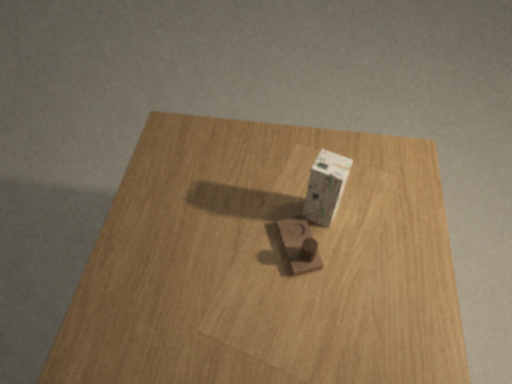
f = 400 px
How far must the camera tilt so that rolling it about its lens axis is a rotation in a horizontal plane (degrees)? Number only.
35

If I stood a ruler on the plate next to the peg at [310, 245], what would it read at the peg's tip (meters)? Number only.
0.041

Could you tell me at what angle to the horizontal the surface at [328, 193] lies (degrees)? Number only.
90

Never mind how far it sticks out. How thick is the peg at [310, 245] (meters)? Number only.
0.029

